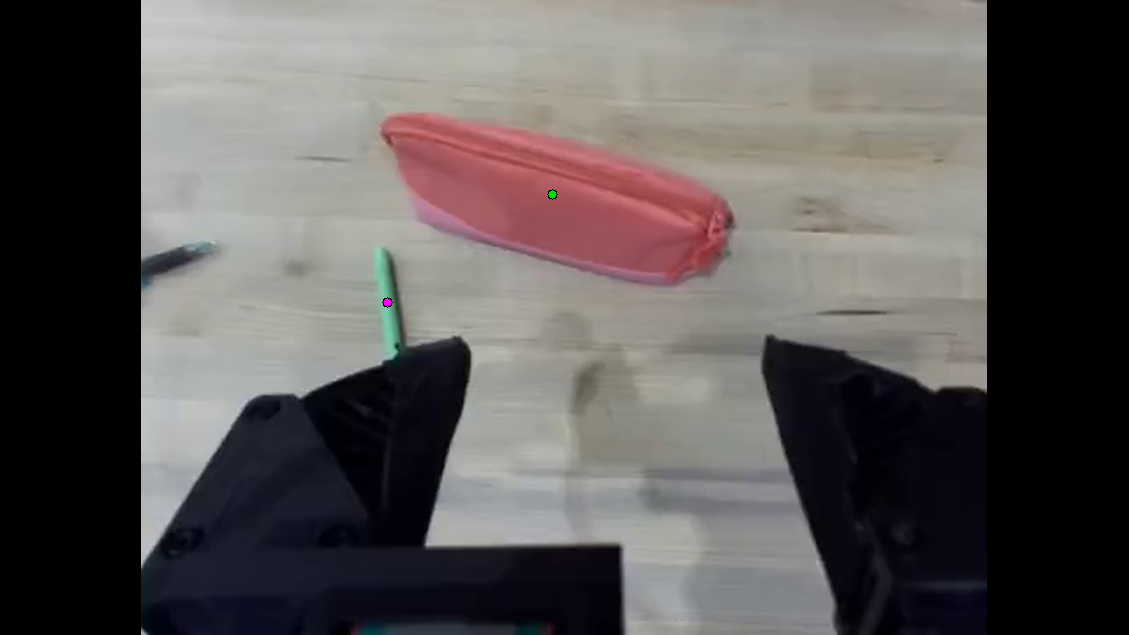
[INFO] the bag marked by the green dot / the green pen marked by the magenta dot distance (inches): 6.2
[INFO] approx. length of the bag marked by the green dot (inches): 8.5
